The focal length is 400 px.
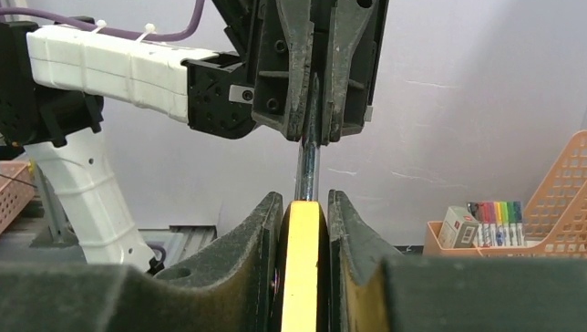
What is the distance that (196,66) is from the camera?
314mm

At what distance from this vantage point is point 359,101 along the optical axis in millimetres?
205

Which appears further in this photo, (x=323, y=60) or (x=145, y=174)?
(x=145, y=174)

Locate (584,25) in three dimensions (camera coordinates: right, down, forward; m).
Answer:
(0.522, -0.252, 0.654)

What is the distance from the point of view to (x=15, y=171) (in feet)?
2.972

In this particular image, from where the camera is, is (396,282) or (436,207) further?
(436,207)

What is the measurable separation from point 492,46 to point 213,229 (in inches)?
25.91

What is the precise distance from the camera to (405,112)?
734 millimetres

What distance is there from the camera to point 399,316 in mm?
31

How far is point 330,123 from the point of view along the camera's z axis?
142 mm

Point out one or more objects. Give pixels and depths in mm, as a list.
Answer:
- thin key [305, 168]: 133 mm
- brass padlock [303, 293]: 91 mm

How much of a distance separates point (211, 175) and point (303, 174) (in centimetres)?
69.4

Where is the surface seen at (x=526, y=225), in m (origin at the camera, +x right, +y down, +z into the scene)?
(0.435, 0.112, 0.705)

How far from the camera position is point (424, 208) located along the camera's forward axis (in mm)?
824

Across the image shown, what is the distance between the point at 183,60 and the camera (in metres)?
0.327

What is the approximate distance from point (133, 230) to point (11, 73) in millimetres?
216

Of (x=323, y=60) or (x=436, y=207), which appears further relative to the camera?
(x=436, y=207)

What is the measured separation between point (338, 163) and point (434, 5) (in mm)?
337
